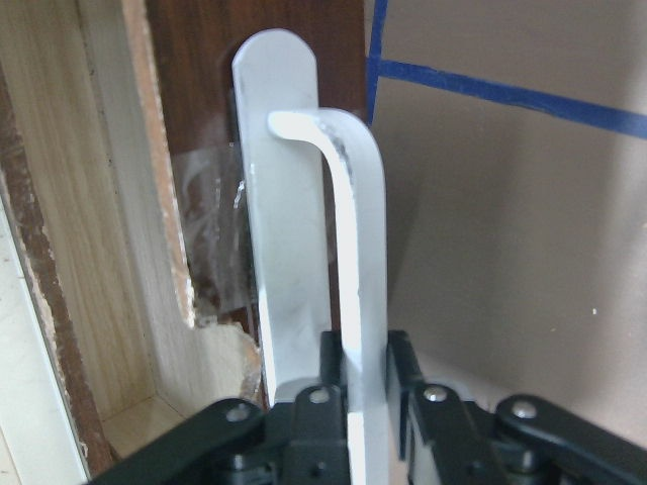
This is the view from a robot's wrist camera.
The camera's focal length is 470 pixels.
Operator: Compare the depth of the surface at (408, 47) and the white bar handle seen at (354, 232). Which is farther?
Robot: The surface at (408, 47).
Operator: What's the range from the camera to the surface at (226, 161), in centimeters?
Robot: 13.6 cm.
Operator: So how far away from us is the surface at (545, 377) in this picture, in centimeters?
Robot: 27.4 cm.
Operator: I want to know how far the surface at (408, 47) is from the white bar handle seen at (354, 232). [centimeters]
Robot: 19.2 cm.
Operator: Depth to the surface at (345, 455), please. [centimeters]
Robot: 8.4 cm.
